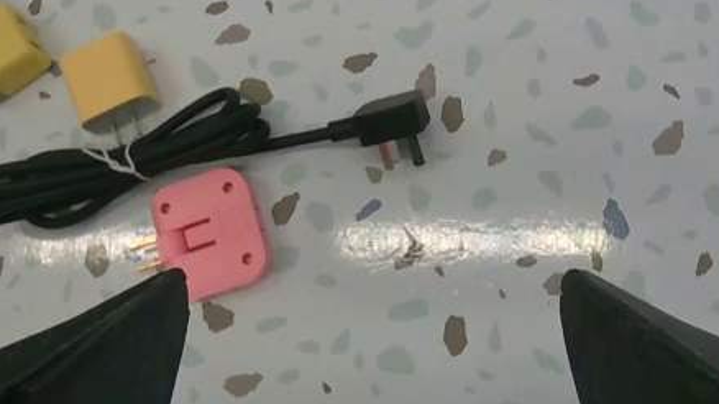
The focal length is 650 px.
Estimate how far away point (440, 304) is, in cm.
34.0
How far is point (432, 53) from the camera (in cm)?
36.4
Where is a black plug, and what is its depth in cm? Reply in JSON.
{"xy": [391, 117], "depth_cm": 32.3}
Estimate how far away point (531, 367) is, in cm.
33.1
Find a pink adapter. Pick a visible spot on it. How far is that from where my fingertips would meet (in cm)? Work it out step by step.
Where the fingertips would meet: at (372, 285), depth ≈ 14.9 cm
Pink adapter: at (207, 235), depth ≈ 34.2 cm
Forward = object depth − fingertip depth = 34.2 − 14.9 = 19.3 cm
Right of the fingertips ≈ -8.9 cm
Down from the fingertips ≈ -0.3 cm
Distance = √(forward² + right² + down²) = √(19.3² + (-8.9)² + (-0.3)²) = 21.3 cm
